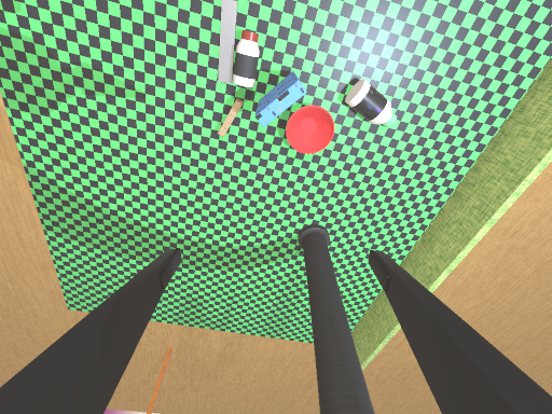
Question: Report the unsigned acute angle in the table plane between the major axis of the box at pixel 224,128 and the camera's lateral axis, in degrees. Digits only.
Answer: 56

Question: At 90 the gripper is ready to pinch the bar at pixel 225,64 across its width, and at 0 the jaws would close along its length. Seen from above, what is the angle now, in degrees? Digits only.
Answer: 80

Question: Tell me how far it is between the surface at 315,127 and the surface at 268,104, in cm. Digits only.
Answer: 18

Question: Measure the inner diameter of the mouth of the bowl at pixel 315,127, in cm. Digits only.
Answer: 10

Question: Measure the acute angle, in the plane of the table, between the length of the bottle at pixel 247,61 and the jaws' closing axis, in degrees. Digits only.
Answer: 78

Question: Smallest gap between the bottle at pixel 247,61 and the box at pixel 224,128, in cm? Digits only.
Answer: 3

